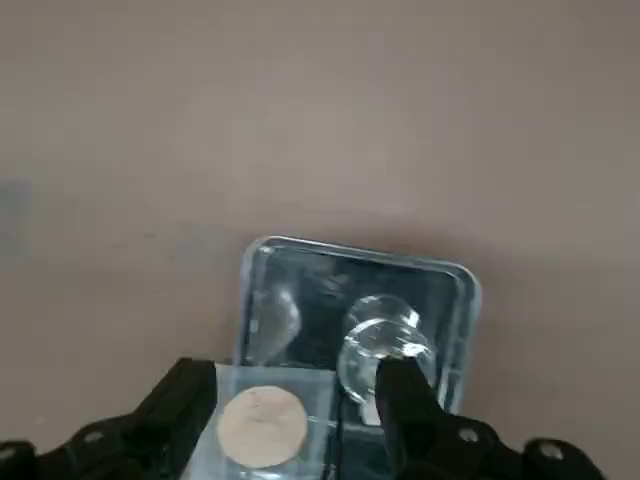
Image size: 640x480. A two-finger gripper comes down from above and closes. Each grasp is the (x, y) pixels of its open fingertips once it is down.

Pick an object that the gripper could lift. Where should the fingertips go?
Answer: [[384, 268], [400, 237]]

